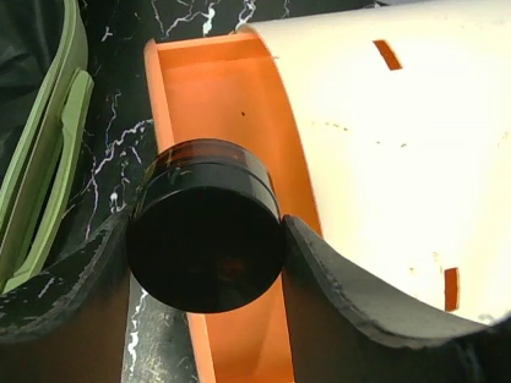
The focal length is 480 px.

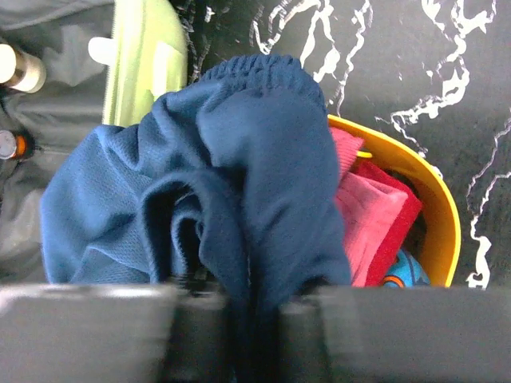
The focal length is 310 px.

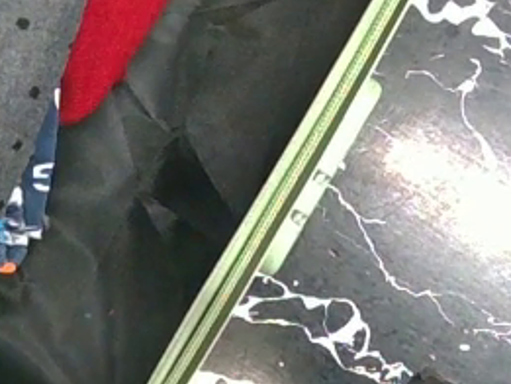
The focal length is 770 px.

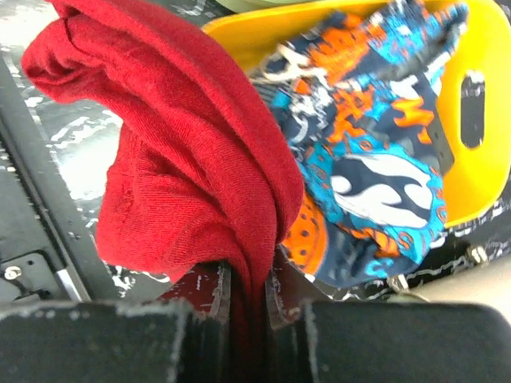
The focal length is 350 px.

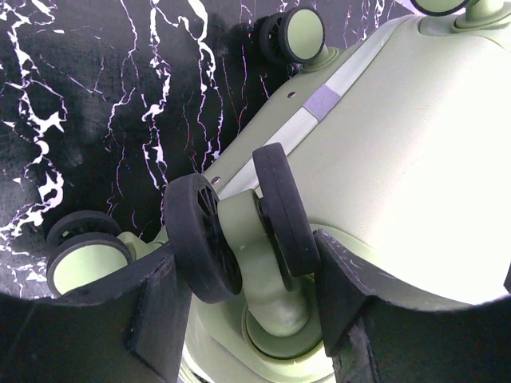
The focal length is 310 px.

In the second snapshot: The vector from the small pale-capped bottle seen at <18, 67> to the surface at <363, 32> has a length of 47 cm.
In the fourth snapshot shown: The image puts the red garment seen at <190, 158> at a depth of 11 cm.
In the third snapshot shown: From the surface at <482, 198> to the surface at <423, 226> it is 3 cm.
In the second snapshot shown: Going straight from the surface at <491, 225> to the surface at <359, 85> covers 16 cm.
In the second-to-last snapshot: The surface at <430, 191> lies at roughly 33 cm from the camera.
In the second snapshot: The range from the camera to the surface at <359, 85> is 28 cm.
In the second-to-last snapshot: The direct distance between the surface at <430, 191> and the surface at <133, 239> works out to 30 cm.
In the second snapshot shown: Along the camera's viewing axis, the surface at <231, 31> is 34 cm out.
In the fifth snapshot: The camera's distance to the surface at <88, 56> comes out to 23 cm.
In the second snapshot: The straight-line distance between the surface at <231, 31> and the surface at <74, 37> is 22 cm.
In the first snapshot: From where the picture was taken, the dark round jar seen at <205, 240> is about 13 cm away.
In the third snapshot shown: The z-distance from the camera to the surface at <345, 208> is 37 cm.
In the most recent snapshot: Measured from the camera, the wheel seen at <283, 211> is 11 cm away.
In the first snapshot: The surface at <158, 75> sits 22 cm from the camera.
